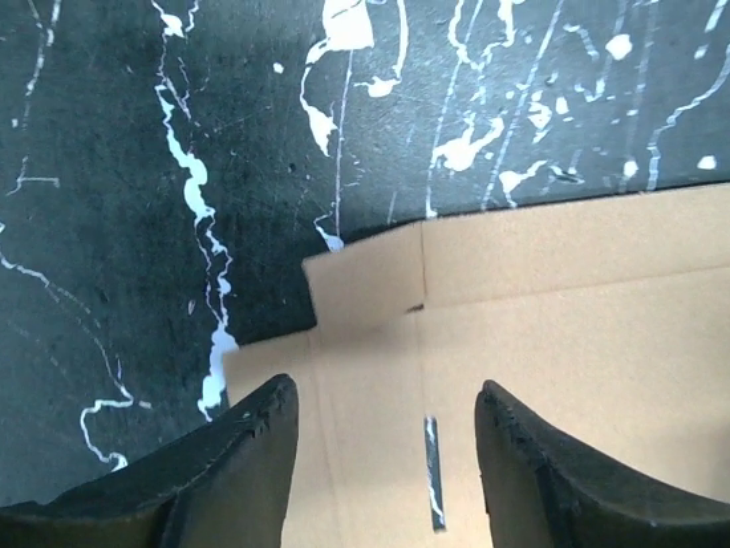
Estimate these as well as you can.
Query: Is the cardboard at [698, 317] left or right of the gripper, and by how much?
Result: Right 11.1 centimetres
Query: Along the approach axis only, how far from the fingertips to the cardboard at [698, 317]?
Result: 4.9 centimetres
